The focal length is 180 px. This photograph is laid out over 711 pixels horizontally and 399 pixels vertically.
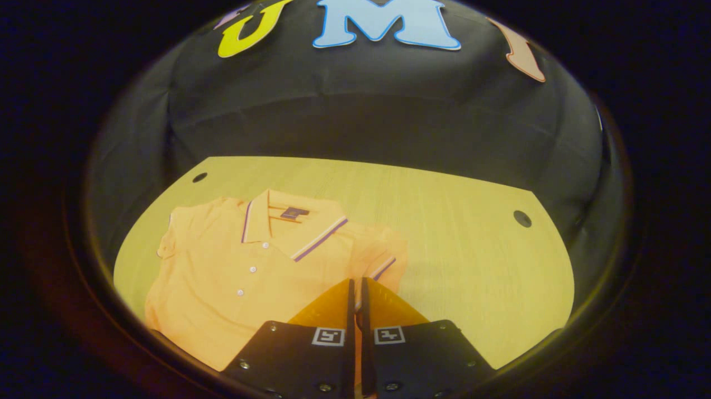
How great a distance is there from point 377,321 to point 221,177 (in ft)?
1.660

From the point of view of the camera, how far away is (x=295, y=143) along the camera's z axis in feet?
1.488

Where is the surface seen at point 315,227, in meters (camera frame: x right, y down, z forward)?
(-0.056, 0.044, 0.244)

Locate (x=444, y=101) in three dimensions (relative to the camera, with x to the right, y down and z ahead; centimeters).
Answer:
(19.7, -25.1, 30.2)

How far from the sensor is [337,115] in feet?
1.268

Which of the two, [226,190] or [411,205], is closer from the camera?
[411,205]

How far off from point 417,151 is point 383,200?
190 mm

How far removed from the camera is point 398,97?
328mm

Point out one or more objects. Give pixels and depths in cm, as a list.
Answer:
- wooden table (462, 261): 20.3 cm

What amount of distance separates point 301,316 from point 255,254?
0.173 metres

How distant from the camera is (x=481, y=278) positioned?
0.575 feet

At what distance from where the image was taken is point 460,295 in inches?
6.39

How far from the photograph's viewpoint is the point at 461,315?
0.139m

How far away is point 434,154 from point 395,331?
16.54 inches

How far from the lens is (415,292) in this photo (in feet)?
0.571

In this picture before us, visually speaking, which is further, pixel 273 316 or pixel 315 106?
pixel 315 106

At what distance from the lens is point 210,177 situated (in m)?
0.382

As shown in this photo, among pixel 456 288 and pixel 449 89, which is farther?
pixel 449 89
